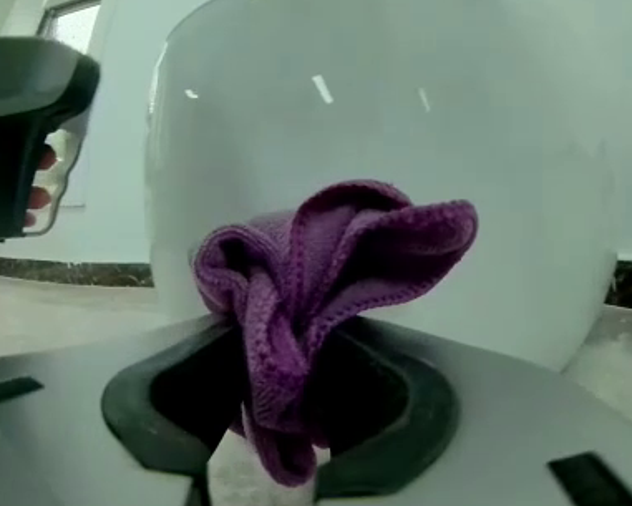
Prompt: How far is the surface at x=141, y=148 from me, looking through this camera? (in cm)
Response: Roughly 80.1 cm

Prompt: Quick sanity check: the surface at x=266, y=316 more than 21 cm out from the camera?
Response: No

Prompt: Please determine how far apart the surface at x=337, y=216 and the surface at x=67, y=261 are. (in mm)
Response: Roughly 1263 mm

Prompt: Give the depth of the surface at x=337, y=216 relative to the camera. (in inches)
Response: Roughly 3.6 in

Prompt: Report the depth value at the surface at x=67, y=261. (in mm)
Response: Roughly 786 mm

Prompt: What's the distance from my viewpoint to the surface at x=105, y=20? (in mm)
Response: Roughly 628 mm

